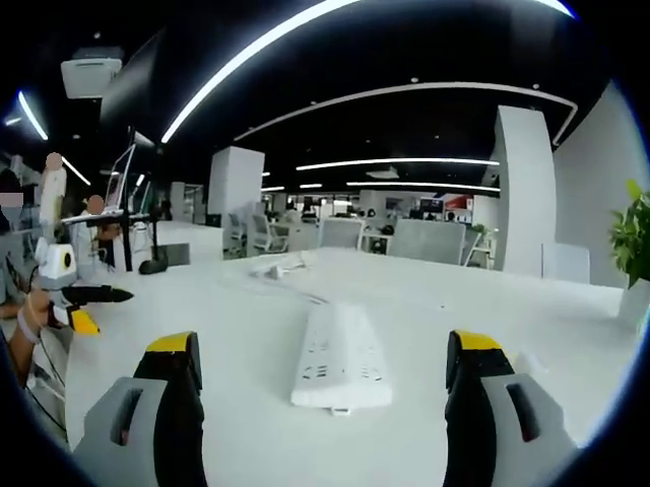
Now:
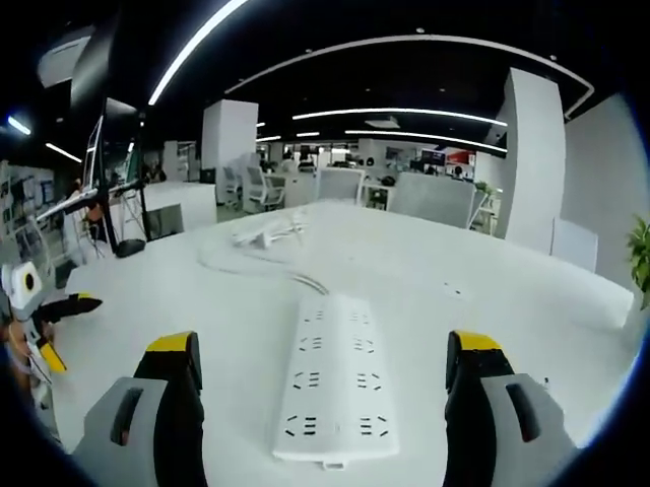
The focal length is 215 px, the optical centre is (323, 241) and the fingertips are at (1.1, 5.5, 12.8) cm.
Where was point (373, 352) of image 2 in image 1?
[373, 353]
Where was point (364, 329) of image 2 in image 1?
[366, 335]
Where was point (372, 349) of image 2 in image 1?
[373, 350]
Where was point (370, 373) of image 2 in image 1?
[371, 367]
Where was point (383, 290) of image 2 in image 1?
[380, 308]
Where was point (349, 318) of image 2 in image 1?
[353, 325]
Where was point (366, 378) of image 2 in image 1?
[368, 370]
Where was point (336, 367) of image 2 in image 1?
[341, 359]
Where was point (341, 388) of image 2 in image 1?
[346, 374]
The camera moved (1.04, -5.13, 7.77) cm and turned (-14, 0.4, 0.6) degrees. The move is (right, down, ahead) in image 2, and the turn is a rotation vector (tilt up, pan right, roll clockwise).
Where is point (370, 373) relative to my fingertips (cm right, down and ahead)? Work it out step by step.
Same point in image 1: (371, 367)
Lens distortion: too large to triangulate
Estimated depth: about 15.3 cm
Right of the camera: about 3.9 cm
Down from the camera: about 11.1 cm
From the fingertips = (right, down, depth) - fingertips = (3.9, 11.1, 15.3) - (1.1, 5.5, 12.8) = (2.8, 5.6, 2.5) cm
If I closed now, would that point be between the fingertips? no
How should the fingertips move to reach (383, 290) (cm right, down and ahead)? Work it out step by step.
Same point in image 1: (380, 308)
Lens distortion: small
With the camera's turn undone = (380, 308) rotated by (14, -0.4, -0.6) degrees = (376, 253)
Shift in y = 253 - 290 = -37 px
Pixels from centre = 253 - 241 = 12 px
Depth = (focal length * move down - pixels from centre * move ahead) / shift = (215 * (-5.13) - 12 * 7.77) / (-37) = (-1102.95 - 93.24) / (-37) = -1196.19 / (-37) = 32.3 cm
Right of the camera: about 9.4 cm
Down from the camera: about 7.7 cm
From the fingertips = (right, down, depth) - fingertips = (9.4, 7.7, 32.3) - (1.1, 5.5, 12.8) = (8.3, 2.2, 19.5) cm
If I closed now, would that point be between the fingertips? no
